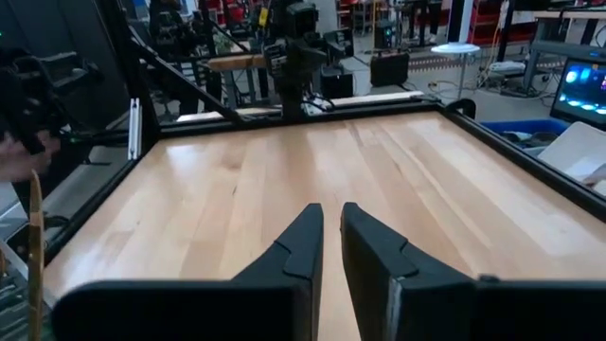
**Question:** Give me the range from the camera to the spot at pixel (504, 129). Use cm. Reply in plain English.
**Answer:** The camera sees the spot at pixel (504, 129) at a depth of 224.0 cm.

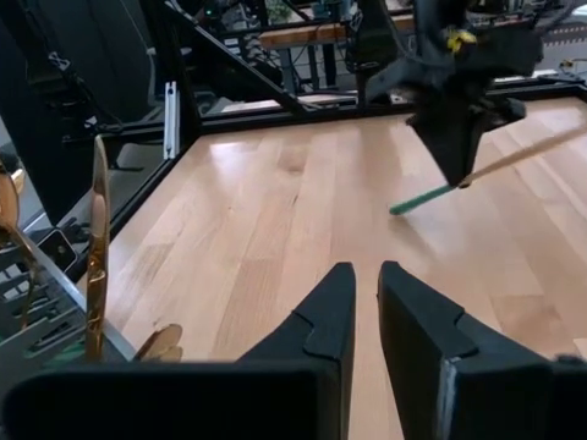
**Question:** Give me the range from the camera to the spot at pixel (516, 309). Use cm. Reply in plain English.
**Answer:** The camera sees the spot at pixel (516, 309) at a depth of 30.8 cm.

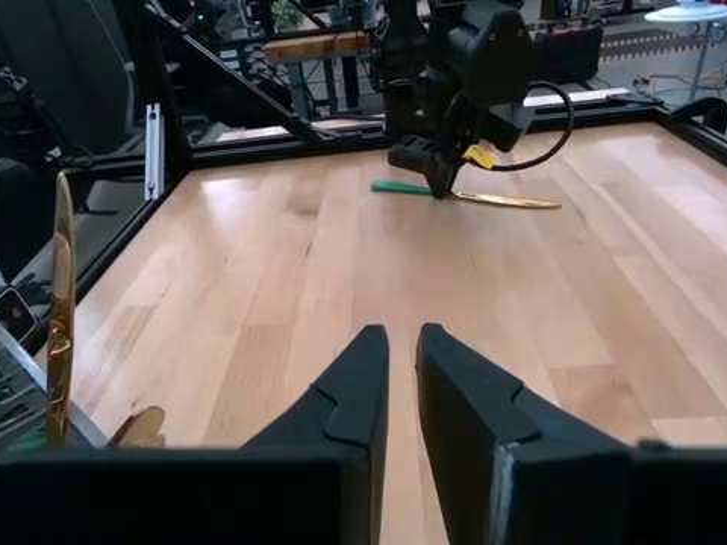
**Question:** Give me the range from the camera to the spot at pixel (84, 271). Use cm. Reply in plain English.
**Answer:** The camera sees the spot at pixel (84, 271) at a depth of 53.3 cm.

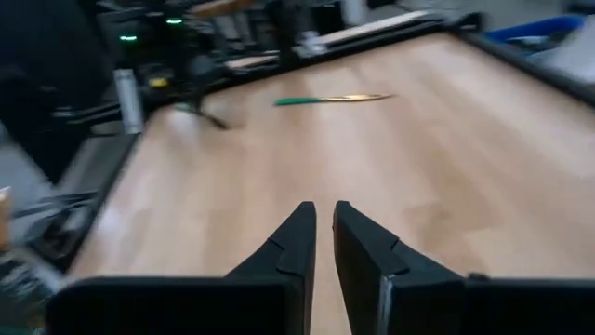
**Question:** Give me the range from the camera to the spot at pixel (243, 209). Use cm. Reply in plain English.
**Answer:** The camera sees the spot at pixel (243, 209) at a depth of 40.0 cm.

